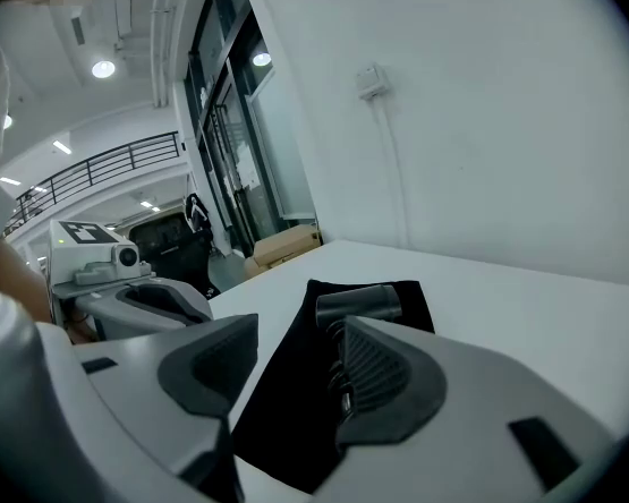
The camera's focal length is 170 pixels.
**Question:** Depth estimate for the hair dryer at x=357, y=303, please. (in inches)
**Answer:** approximately 9.7 inches

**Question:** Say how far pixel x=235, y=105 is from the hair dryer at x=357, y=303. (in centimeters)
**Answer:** approximately 240.1 centimeters

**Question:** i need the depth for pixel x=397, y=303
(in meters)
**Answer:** approximately 0.236 meters

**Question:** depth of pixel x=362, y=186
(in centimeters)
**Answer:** approximately 55.4 centimeters

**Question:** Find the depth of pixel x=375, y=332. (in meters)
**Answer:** approximately 0.075 meters

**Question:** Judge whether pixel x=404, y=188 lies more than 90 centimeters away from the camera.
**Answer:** no

